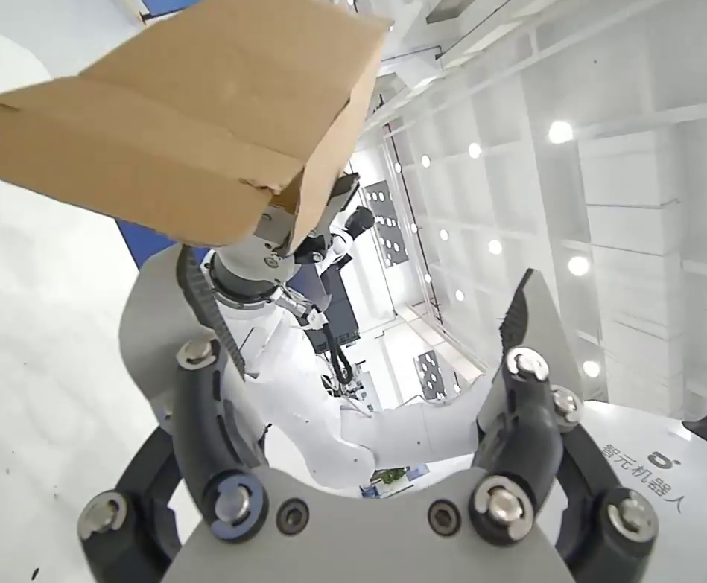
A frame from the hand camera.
Operator: Is the surface at [422, 116] in excess of 4.4 m from the lens?
Robot: Yes.
Operator: What's the camera depth reading for the surface at [594, 257]? Answer in a sentence.
Robot: Relative to the camera, the surface at [594, 257] sits at a depth of 5.59 m.
Operator: The surface at [475, 474] is how far from the camera? Answer in a sentence.
Robot: The photo places the surface at [475, 474] at a depth of 0.07 m.
